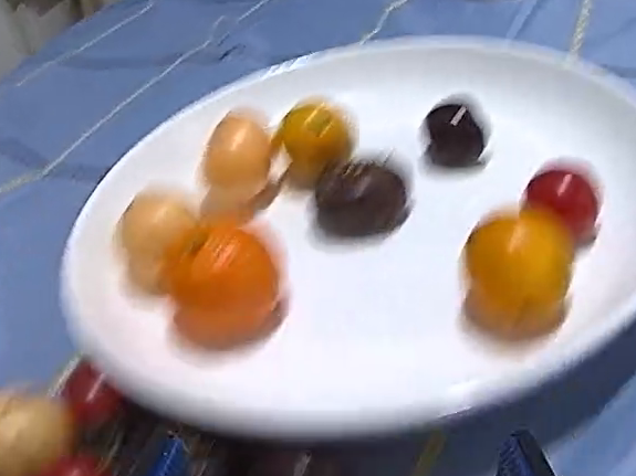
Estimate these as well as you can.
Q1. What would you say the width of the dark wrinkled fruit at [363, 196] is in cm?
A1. 3.8 centimeters

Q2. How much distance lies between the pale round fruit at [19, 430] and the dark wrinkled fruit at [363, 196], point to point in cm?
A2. 16.0 centimeters

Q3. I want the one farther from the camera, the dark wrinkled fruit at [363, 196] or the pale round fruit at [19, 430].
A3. The dark wrinkled fruit

